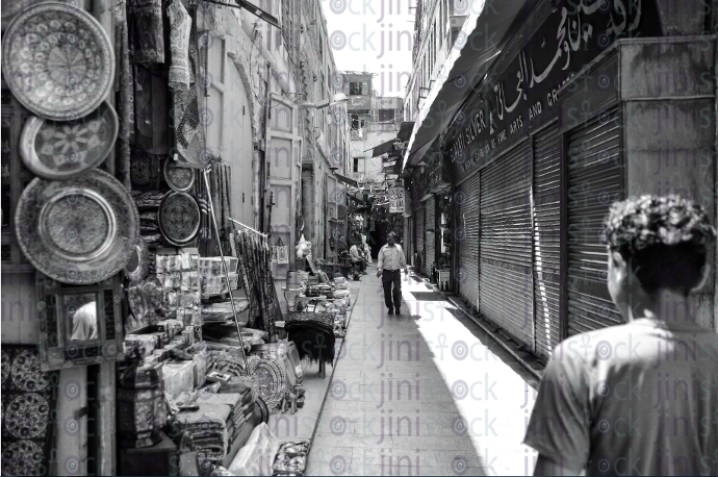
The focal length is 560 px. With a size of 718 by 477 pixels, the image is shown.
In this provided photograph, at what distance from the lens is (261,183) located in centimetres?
1030

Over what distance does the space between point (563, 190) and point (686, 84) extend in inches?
76.3

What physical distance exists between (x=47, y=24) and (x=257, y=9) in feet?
10.7

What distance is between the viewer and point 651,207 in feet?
5.16

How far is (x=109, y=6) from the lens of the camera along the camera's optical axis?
129 inches

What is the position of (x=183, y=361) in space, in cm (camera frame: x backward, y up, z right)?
(-465, -102, -145)

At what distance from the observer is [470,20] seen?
6781mm

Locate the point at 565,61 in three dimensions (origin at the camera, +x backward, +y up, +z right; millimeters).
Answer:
(-5711, 1787, 2093)

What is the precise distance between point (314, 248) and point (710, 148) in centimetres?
1608

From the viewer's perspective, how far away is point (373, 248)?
4784 cm

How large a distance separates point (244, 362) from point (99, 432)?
233 centimetres

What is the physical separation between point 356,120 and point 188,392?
51.7m

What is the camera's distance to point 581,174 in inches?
222

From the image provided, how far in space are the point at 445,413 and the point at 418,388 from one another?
87 cm

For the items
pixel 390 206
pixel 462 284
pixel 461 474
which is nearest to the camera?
pixel 461 474

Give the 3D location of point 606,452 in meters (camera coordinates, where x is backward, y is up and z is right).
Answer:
(-1.58, -0.60, 0.69)

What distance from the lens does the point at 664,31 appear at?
13.6 feet

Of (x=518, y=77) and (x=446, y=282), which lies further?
(x=446, y=282)

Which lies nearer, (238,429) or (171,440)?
(171,440)

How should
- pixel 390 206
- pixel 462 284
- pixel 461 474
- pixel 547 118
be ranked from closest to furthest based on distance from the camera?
pixel 461 474
pixel 547 118
pixel 462 284
pixel 390 206

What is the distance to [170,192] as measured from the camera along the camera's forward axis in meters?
4.98

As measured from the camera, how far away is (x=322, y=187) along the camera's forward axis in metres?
22.6

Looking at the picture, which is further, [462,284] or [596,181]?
[462,284]
